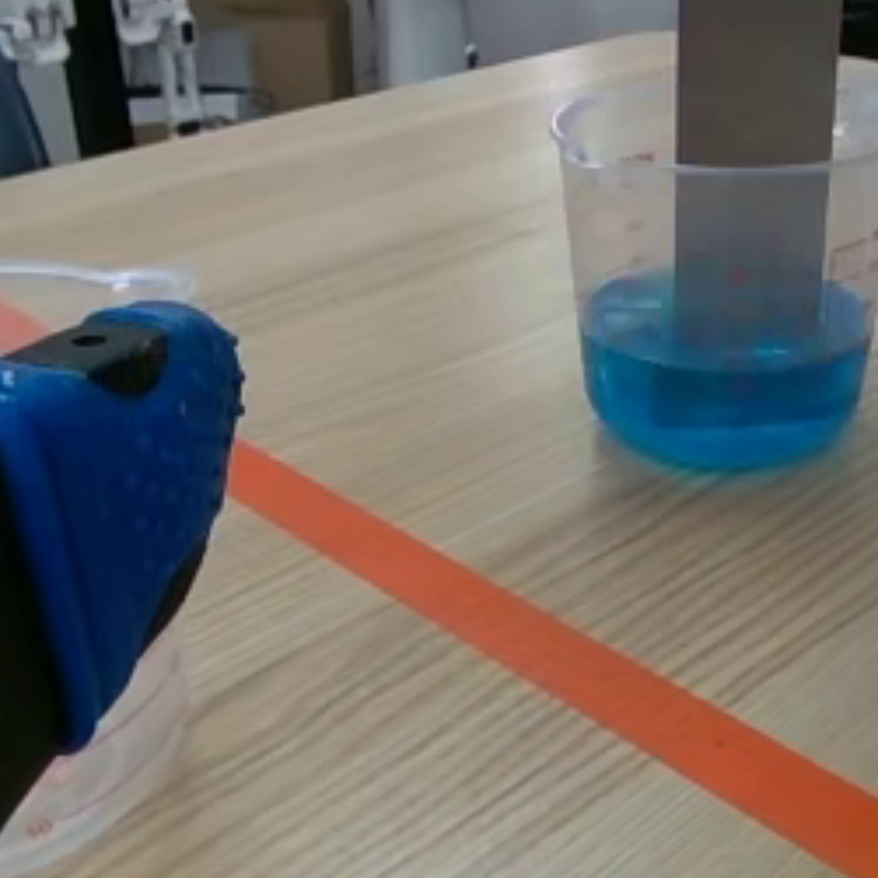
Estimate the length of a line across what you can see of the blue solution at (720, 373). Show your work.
Actual span ≈ 7.3 cm
Endpoints: (585, 362), (861, 385)
Apparent span = √((861 − 585)² + (385 − 362)²) = 277 px
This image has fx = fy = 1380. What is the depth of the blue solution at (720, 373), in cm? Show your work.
Depth = focal length × actual span ÷ apparent span = 1380 × 7.3 ÷ 277 = 36.4 cm
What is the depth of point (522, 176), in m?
0.62
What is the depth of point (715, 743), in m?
0.27
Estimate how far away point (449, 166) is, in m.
0.64
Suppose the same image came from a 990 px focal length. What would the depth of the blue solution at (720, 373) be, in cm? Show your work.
Depth = focal length × actual span ÷ apparent span = 990 × 7.3 ÷ 277 = 26.1 cm
